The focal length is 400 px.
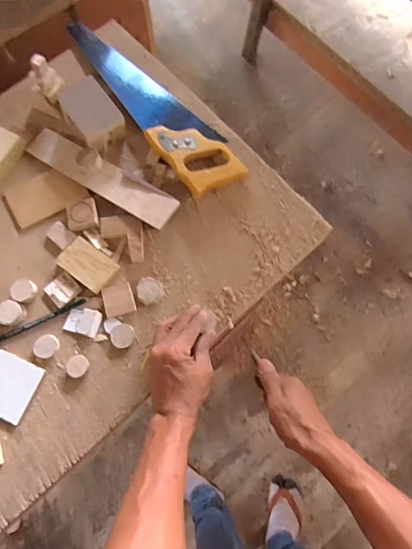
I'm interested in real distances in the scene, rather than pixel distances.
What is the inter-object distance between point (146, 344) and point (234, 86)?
1299 mm

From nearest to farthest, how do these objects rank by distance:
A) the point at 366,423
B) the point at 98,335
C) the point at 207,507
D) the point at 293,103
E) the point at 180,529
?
the point at 180,529, the point at 98,335, the point at 207,507, the point at 366,423, the point at 293,103

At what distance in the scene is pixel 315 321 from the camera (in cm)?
132.9

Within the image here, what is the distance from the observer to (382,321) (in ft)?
4.372

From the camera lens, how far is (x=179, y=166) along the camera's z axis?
0.594 metres

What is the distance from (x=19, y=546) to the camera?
1.121 m

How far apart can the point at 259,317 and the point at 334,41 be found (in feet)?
3.751

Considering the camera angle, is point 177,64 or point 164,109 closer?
point 164,109

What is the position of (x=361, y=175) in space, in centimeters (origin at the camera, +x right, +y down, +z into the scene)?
(56.2, -36.1, 146.3)

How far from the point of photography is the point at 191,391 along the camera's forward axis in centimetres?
48.6

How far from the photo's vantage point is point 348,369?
128.9 centimetres

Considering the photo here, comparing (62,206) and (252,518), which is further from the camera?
(252,518)

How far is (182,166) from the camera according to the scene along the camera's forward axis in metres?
0.594

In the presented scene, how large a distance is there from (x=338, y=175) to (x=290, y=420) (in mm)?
1190

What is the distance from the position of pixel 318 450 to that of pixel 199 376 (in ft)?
0.512

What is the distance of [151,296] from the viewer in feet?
1.857

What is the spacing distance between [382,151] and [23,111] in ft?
4.072

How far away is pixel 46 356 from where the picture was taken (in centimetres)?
54.2

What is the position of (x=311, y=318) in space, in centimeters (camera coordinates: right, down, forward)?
(34.6, 14.5, 132.9)

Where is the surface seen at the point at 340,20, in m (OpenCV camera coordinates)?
(0.519, -0.984, 1.561)

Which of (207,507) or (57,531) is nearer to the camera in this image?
(207,507)

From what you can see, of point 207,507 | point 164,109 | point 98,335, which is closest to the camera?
point 98,335

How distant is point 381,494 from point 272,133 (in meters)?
1.403
